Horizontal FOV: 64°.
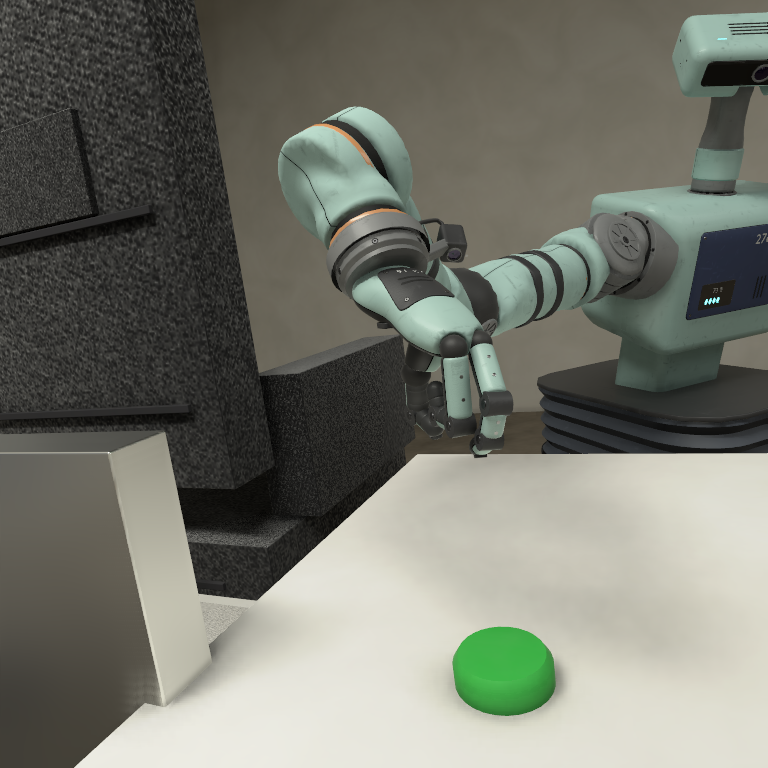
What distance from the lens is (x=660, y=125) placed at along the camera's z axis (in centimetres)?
350.2

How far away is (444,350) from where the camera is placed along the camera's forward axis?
318 mm

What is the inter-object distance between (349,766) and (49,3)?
4.073 feet

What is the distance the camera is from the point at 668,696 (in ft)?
1.18

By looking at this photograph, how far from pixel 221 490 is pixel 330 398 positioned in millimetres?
446

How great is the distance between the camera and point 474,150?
3.94 metres

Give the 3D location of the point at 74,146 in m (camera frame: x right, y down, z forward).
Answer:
(-0.542, -0.416, 1.066)

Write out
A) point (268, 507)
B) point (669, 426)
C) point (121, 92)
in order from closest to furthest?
point (669, 426) < point (121, 92) < point (268, 507)

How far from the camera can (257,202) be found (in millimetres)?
4662

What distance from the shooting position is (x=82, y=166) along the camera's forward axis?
1069mm

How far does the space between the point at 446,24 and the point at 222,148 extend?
1.90 m

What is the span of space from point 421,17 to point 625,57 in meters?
1.30

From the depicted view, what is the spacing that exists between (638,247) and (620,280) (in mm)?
56

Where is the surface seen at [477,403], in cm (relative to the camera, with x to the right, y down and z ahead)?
(66.1, 13.8, 430.4)

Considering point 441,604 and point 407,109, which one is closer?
point 441,604

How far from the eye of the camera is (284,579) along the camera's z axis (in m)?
0.57

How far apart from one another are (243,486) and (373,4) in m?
3.70

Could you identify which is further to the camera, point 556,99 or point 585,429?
point 556,99

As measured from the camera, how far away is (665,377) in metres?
1.02

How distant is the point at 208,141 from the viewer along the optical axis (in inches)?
42.84

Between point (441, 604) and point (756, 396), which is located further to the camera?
point (756, 396)

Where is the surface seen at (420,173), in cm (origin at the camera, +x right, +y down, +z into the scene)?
(24.7, -142.3, 411.4)

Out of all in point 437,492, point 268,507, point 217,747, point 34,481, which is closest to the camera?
point 217,747
